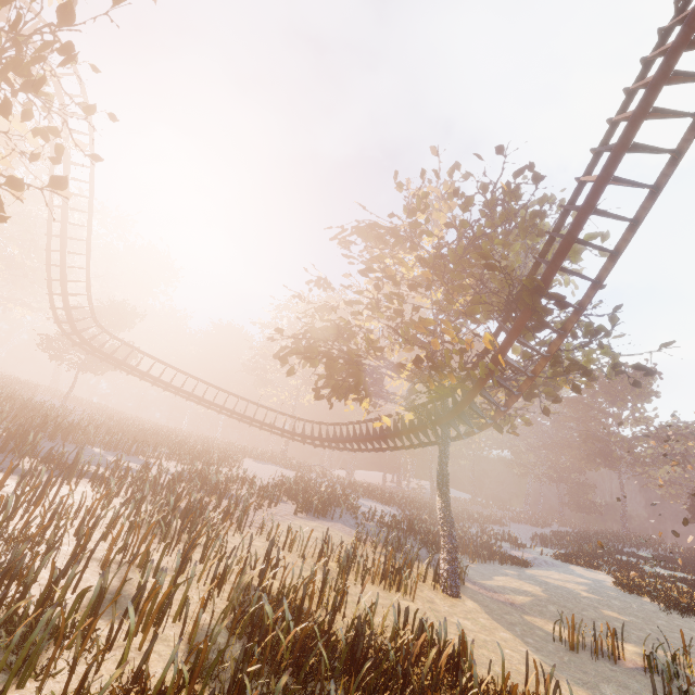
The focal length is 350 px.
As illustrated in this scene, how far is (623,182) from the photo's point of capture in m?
9.81

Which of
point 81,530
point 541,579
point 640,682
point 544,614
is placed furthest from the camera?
point 541,579

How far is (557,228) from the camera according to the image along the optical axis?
11.8 metres

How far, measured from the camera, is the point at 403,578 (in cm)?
1258

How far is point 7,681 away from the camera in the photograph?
4.42 metres

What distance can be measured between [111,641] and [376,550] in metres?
12.7

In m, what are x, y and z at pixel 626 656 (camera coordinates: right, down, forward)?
(9.61, 10.65, 11.98)

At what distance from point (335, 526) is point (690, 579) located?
90.0 feet

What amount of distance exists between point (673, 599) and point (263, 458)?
119 feet

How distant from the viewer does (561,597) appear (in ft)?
57.4

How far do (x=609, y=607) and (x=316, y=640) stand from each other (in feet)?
58.2

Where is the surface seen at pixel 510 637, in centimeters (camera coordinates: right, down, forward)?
(548, 974, 1166)

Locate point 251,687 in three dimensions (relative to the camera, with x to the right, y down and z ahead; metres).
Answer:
(-1.54, 5.46, 5.58)

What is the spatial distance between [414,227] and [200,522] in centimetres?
1469

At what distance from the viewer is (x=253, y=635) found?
705 centimetres

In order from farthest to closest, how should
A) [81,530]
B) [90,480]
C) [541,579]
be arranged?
[541,579]
[90,480]
[81,530]

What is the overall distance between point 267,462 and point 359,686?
3719cm

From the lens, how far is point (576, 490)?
198 feet

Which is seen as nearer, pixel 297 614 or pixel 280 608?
pixel 280 608

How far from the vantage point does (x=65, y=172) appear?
68.8 ft

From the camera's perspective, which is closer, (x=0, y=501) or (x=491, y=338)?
(x=0, y=501)

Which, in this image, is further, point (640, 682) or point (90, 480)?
point (90, 480)

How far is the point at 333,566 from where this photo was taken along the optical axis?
43.7ft
